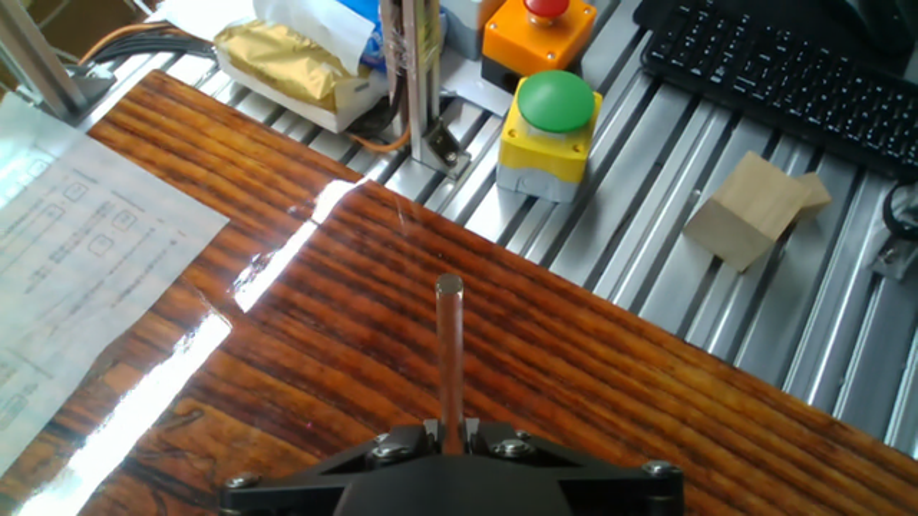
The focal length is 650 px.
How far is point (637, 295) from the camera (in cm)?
52.3
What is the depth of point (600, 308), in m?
0.51
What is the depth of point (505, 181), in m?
0.55
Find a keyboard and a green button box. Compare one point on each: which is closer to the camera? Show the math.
Keyboard: at (803, 65), depth ≈ 62.0 cm
Green button box: at (552, 128), depth ≈ 49.3 cm
Comparison: 49.3 < 62.0
Closer to the camera: green button box
